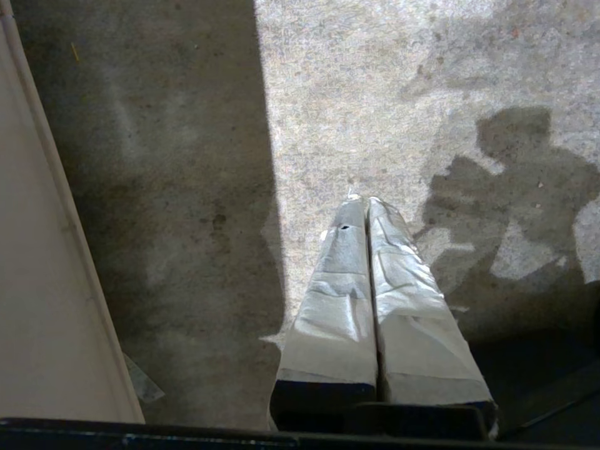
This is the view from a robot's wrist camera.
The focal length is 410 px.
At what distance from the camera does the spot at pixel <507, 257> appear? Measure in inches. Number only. 17.5
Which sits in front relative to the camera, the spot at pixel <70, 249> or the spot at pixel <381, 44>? spot at pixel <70, 249>
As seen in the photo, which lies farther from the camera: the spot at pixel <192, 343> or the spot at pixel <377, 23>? spot at pixel <192, 343>
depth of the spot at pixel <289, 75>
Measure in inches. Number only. 15.8
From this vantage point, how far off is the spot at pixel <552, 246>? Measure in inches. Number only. 17.0
